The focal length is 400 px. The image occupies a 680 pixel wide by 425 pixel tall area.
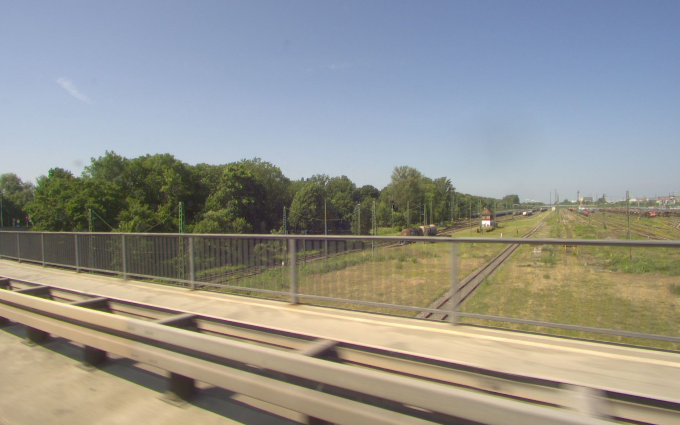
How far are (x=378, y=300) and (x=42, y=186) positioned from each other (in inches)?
2636

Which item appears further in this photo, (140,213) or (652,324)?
(140,213)

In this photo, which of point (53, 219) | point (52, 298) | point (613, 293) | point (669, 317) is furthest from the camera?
point (53, 219)

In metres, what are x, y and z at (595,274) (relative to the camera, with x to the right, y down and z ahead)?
(36.82, 8.66, 58.85)

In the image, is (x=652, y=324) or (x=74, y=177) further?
(x=74, y=177)

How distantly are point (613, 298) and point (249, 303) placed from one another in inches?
1536

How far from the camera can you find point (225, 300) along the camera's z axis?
1675 inches

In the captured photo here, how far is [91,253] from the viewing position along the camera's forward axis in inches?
364

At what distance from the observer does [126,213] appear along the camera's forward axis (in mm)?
72392

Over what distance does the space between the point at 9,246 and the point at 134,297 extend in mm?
10508

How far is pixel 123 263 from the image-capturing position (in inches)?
331

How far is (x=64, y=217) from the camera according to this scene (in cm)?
6439

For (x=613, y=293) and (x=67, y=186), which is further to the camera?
(x=67, y=186)

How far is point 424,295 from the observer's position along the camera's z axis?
45.8m

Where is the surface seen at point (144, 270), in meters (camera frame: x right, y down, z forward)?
(-4.00, 1.15, 7.88)

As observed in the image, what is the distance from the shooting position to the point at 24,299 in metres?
3.73

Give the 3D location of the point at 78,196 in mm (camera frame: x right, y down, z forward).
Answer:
(-45361, -2667, 66605)

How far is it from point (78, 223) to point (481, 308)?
64.8 metres

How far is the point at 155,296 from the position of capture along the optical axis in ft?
21.7

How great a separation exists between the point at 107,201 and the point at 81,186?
16.3 feet

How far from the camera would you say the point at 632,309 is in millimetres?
38328

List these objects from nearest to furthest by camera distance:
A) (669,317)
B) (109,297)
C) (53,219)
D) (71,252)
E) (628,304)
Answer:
(109,297)
(71,252)
(669,317)
(628,304)
(53,219)

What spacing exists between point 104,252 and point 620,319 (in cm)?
4058
